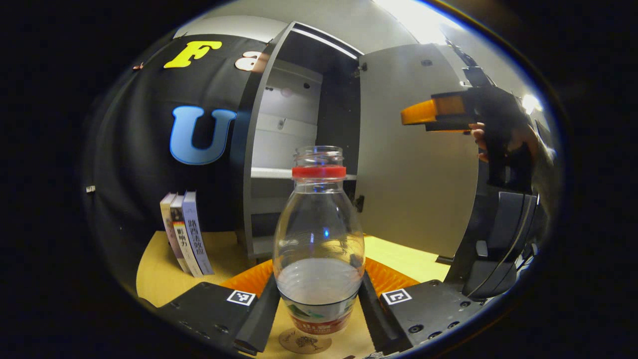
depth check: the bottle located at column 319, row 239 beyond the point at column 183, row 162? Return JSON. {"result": false}
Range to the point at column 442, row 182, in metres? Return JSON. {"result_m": 0.296}
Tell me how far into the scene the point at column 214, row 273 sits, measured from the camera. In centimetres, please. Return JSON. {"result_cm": 33.0}
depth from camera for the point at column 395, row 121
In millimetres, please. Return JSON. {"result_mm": 395}
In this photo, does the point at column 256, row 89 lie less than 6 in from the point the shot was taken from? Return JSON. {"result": false}
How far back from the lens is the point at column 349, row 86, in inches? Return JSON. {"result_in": 21.1}
